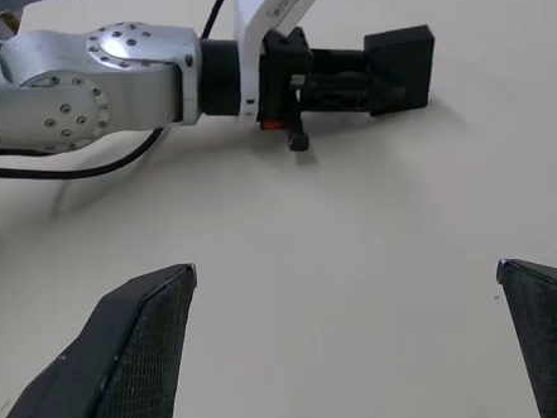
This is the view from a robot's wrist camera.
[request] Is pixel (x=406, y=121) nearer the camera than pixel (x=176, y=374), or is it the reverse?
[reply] pixel (x=176, y=374)
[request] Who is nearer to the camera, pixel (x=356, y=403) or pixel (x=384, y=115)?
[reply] pixel (x=356, y=403)
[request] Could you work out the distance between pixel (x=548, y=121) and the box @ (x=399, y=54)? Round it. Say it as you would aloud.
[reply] eleven centimetres
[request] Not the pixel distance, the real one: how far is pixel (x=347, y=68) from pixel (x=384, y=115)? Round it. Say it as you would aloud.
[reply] five centimetres
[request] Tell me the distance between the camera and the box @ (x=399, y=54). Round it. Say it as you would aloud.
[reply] thirty-three centimetres
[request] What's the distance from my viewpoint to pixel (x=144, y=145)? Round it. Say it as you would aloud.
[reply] thirty-six centimetres
